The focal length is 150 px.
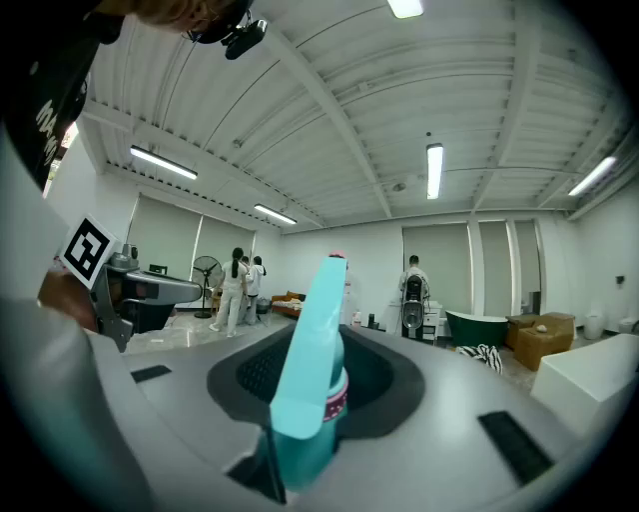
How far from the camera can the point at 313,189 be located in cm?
277.4

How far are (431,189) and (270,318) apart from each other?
14.169ft

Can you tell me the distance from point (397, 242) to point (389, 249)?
246 mm

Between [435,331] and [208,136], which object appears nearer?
[208,136]

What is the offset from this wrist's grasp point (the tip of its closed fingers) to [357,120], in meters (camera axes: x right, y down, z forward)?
(0.409, -1.499, 1.182)

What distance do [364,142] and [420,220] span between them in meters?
2.339

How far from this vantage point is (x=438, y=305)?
7.429 ft

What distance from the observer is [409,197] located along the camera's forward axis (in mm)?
2614

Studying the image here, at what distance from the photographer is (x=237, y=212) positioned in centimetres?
400.1

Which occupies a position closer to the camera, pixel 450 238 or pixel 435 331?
pixel 435 331

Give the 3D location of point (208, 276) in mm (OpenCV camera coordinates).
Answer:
(-2569, 514, 2945)

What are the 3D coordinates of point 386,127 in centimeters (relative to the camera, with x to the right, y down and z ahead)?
(73.8, -141.4, 130.7)

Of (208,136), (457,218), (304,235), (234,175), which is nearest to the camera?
(208,136)

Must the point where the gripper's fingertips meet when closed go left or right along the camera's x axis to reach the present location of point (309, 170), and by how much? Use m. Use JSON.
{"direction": "left", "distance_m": 0.182}

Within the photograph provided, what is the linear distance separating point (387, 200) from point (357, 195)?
65.5 cm

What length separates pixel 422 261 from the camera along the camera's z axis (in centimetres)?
292.0

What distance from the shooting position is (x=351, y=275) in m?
3.710

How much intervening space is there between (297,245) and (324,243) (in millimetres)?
1072

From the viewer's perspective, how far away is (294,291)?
4629mm

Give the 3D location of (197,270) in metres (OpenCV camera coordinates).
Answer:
(-3.061, 0.409, 3.099)

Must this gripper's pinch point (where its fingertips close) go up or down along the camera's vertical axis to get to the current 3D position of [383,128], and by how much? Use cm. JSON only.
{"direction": "up", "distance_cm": 146.8}

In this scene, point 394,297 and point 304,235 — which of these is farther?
point 304,235

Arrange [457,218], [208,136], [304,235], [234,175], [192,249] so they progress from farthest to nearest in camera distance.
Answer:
1. [304,235]
2. [192,249]
3. [457,218]
4. [234,175]
5. [208,136]

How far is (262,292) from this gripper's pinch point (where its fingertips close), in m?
5.044

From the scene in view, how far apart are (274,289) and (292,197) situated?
324.0 cm

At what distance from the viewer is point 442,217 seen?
275.3 centimetres

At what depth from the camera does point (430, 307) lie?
2.266 m
